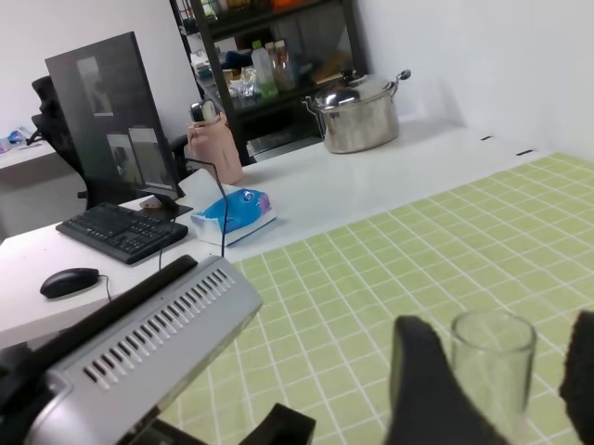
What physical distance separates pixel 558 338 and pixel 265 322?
354mm

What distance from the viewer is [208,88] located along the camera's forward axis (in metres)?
2.739

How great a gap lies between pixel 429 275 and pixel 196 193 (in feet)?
1.746

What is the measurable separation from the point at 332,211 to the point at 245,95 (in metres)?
1.036

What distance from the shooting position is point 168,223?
3.986 ft

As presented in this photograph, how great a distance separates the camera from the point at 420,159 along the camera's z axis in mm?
1212

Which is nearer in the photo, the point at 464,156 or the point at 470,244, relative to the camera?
the point at 470,244

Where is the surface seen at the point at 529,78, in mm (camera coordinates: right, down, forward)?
(448, -297, 1055)

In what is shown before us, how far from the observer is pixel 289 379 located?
2.087 ft

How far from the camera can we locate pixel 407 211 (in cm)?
96.8

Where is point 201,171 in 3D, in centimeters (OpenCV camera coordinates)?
(-16.7, -12.9, 109.8)

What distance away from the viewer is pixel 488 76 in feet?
3.893

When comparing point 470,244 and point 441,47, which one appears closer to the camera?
point 470,244

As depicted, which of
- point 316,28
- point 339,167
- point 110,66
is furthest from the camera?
point 316,28

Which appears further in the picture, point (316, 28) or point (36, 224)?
point (36, 224)

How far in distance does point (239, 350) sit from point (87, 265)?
0.587 m

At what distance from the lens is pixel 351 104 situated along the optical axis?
52.89 inches

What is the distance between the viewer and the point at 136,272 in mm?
1078

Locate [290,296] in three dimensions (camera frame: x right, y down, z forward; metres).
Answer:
(0.005, 0.083, 0.807)

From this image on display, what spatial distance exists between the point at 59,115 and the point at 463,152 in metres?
1.862

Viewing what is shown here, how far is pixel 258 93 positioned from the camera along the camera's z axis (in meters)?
1.938

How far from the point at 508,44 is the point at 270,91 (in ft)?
3.183

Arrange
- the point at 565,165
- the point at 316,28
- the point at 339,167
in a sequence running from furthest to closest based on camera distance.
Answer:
the point at 316,28 > the point at 339,167 > the point at 565,165
